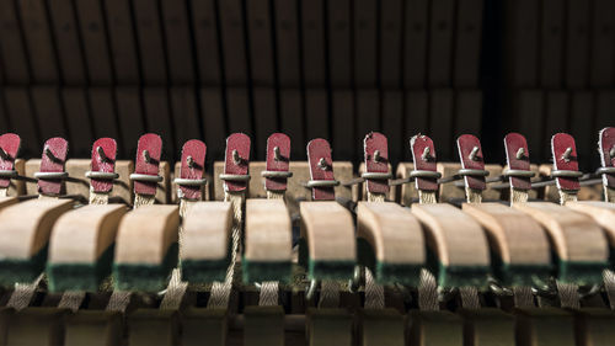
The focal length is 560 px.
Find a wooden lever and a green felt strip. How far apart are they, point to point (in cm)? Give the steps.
Wooden lever: at (572, 241), depth: about 12.4 cm
Green felt strip: at (80, 273), depth: about 11.7 cm
Gap in the image plane: about 10.7 cm
Depth gap = 12.4 - 11.7 = 0.7 cm
Straight-line distance = sqrt(gap in the image plane^2 + depth gap^2) = sqrt(10.7^2 + 0.7^2) = 10.7 cm
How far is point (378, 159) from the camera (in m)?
0.160
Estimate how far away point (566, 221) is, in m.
0.127
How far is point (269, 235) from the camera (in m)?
0.121
